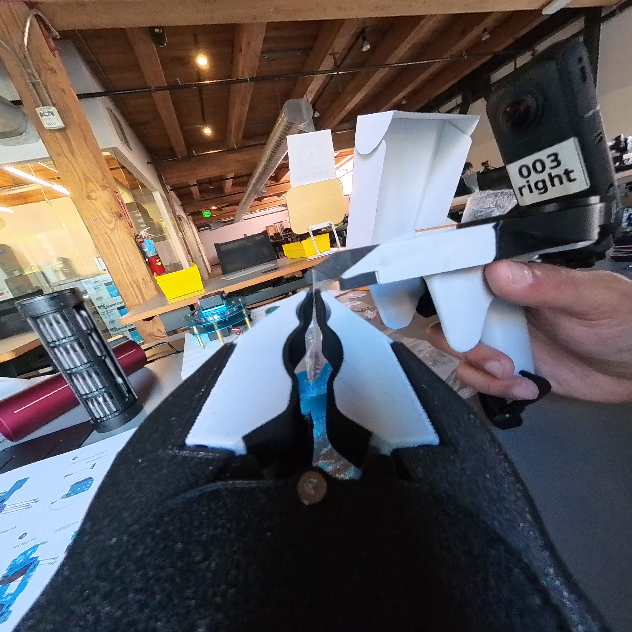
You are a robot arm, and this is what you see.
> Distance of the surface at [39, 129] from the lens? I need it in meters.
The distance from the camera to the surface at [39, 129] is 1.920 m.
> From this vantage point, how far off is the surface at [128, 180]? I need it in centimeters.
Relative to the camera, the surface at [128, 180] sits at a depth of 375.6 cm.
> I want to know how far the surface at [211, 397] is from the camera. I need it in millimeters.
Looking through the camera, the surface at [211, 397] is about 74 mm away.
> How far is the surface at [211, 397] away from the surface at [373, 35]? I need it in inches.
The segment joining the surface at [211, 397] and the surface at [373, 35] has a length of 237.8 in.
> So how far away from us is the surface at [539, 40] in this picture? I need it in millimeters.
The surface at [539, 40] is at a depth of 4497 mm.
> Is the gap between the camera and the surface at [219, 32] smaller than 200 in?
yes
